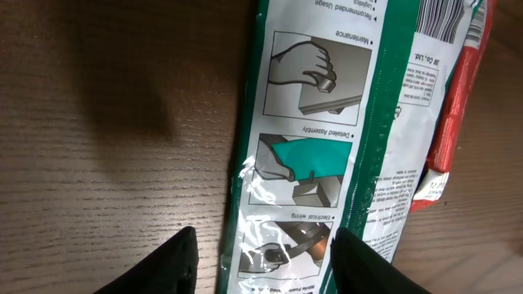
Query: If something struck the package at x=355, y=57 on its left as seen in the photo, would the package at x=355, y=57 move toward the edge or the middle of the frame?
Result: the edge
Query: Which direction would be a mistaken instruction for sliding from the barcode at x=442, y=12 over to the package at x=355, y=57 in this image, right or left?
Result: right
